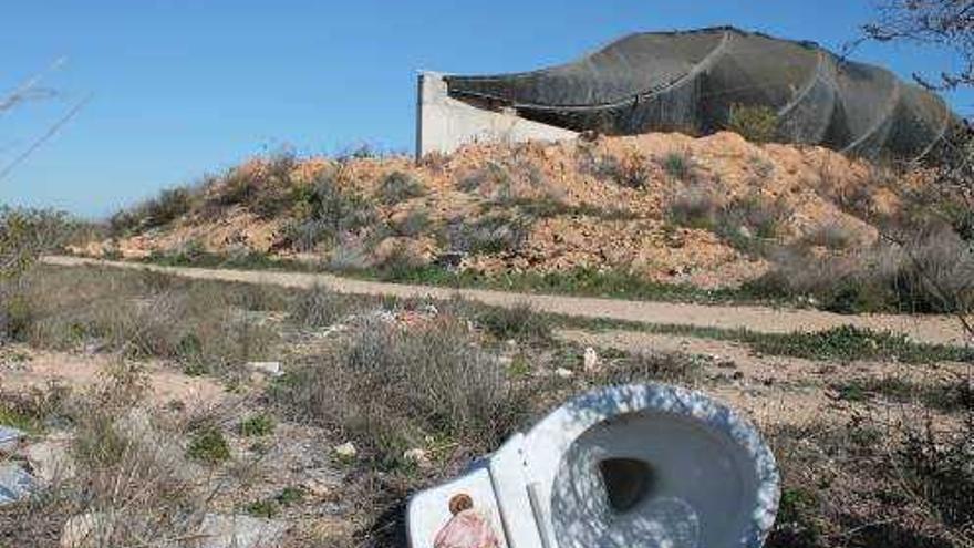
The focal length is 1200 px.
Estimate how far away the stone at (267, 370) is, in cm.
885.2
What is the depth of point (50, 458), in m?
5.793
